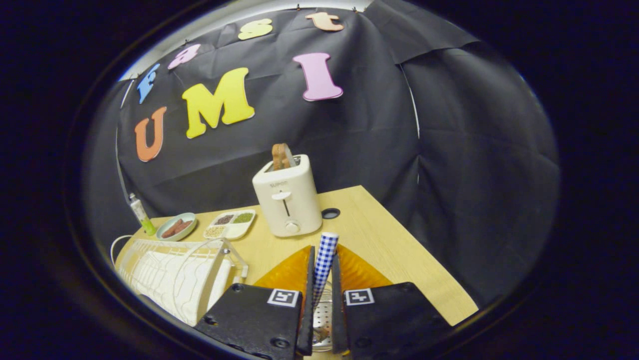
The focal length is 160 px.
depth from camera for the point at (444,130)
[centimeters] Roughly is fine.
48 cm

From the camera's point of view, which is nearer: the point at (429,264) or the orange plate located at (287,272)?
the orange plate located at (287,272)

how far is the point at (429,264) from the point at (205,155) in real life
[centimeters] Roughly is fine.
82 cm

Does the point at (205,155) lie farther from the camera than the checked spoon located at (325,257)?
yes

